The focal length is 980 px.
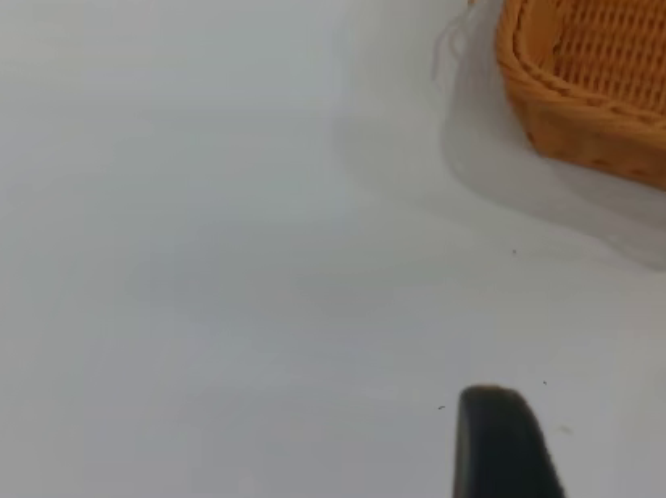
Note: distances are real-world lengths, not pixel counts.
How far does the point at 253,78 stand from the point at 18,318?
0.613 ft

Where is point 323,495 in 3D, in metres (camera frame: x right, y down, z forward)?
(-0.005, 0.114, 0.461)

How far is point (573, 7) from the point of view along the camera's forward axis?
0.592m

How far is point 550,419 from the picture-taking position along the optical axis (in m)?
0.487

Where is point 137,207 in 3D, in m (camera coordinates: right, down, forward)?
(-0.104, -0.022, 0.521)

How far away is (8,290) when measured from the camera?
19.50 inches

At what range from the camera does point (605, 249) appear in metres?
0.529

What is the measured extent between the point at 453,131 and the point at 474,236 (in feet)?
0.213

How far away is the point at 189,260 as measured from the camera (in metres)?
0.510

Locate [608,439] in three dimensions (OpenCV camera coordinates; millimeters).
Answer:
(132, 92, 486)

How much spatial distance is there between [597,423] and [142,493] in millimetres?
219

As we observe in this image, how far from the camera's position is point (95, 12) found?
572 millimetres

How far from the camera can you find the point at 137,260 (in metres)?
0.508

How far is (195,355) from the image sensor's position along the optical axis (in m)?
0.487

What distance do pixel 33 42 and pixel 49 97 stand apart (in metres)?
0.039

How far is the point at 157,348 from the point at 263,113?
0.488 feet

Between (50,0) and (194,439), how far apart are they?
277mm

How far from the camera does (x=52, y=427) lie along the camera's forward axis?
46.6 cm
